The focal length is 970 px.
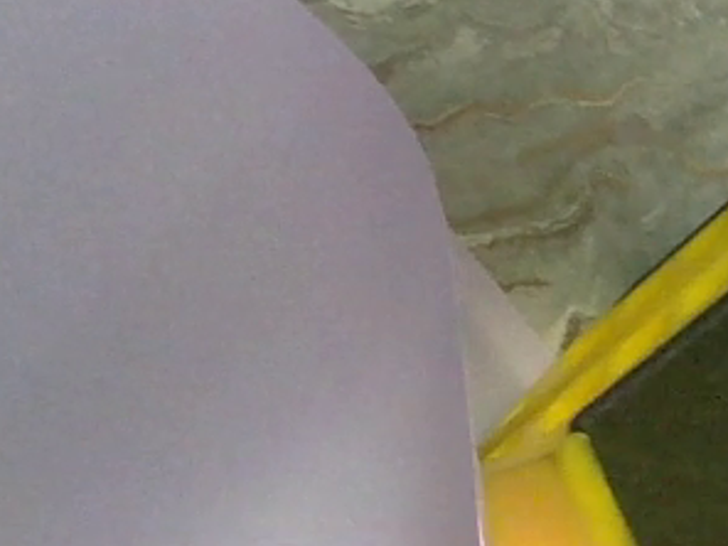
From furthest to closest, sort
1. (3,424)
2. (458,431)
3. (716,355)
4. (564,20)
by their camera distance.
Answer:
(564,20), (458,431), (3,424), (716,355)

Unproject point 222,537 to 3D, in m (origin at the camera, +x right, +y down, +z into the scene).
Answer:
(-0.018, 0.034, 0.128)

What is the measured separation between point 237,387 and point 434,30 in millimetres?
66

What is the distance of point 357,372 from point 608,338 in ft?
0.118

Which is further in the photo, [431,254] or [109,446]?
[431,254]

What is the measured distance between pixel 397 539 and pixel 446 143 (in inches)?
2.40

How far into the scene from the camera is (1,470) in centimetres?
11.9

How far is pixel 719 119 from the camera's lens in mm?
179

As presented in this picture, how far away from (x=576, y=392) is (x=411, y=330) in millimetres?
30

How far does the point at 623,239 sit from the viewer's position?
0.164m

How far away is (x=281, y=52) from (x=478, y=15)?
3.6 cm

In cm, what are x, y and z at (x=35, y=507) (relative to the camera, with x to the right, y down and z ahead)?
(-3.9, 2.8, 12.0)

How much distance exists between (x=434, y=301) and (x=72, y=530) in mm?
59

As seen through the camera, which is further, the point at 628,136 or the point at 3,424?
the point at 628,136

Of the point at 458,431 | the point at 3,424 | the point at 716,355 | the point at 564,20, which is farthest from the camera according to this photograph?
the point at 564,20

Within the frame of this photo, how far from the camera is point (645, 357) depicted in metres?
0.103

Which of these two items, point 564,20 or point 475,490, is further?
point 564,20

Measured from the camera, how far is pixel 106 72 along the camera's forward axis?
5.21 inches

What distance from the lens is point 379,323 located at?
0.466 feet

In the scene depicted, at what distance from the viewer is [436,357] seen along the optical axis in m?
0.145

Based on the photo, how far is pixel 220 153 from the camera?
13.7 centimetres

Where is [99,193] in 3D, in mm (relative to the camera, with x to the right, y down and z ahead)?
(-34, -10, 129)

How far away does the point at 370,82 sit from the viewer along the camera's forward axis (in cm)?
14.9
